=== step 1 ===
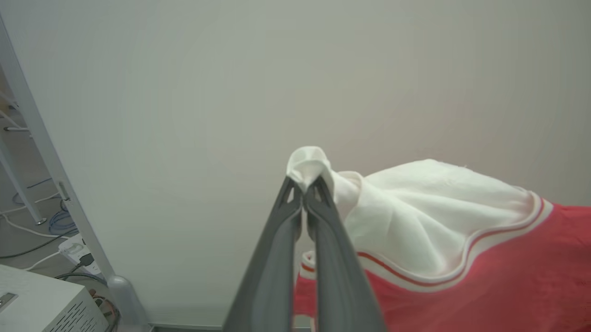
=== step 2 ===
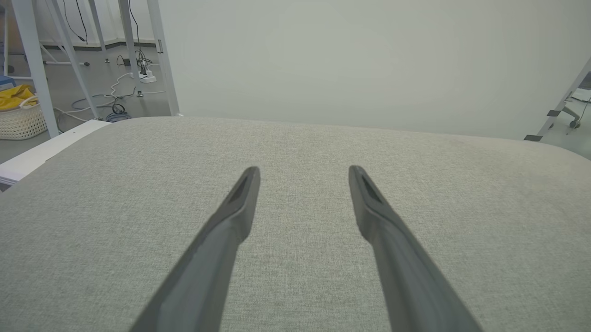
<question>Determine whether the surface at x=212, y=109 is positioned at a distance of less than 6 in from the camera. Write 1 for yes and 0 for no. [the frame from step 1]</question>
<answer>0</answer>
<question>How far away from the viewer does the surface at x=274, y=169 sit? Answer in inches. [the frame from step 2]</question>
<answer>12.2</answer>
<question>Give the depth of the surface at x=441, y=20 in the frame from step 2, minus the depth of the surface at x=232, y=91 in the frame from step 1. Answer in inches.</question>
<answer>9.6</answer>
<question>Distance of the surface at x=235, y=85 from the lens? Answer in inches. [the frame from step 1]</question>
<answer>11.8</answer>
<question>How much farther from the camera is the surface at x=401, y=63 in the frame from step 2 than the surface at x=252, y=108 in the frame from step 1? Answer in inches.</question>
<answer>11.8</answer>
